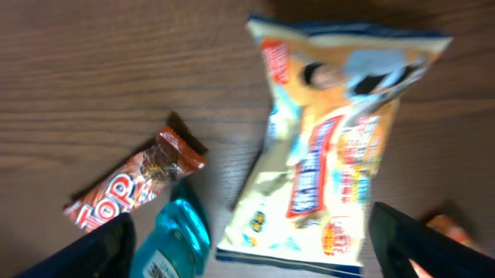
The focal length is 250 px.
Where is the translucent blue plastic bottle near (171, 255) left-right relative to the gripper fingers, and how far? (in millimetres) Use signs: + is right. -61
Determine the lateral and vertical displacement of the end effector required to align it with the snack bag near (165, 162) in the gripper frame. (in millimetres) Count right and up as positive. [-72, -43]
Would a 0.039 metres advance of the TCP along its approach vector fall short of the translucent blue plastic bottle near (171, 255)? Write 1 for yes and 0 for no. 1
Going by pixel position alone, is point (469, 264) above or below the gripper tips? below
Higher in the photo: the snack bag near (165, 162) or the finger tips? the snack bag near (165, 162)
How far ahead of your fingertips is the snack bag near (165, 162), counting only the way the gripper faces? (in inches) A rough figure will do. 5
